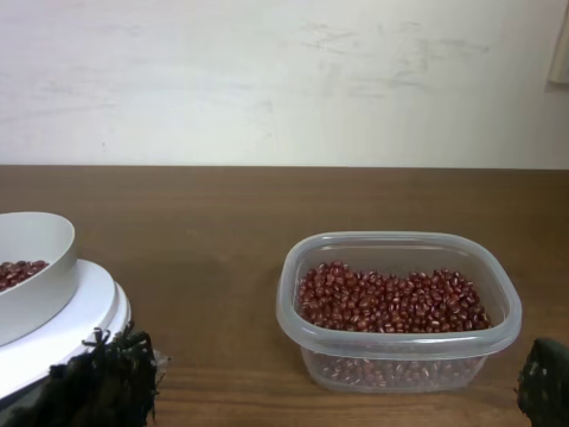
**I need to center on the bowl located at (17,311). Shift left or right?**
Left.

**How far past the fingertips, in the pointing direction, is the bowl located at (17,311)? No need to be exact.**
0.12 meters.

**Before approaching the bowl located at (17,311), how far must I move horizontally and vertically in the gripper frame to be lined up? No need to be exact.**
0.21 meters left, then 0.09 meters down.

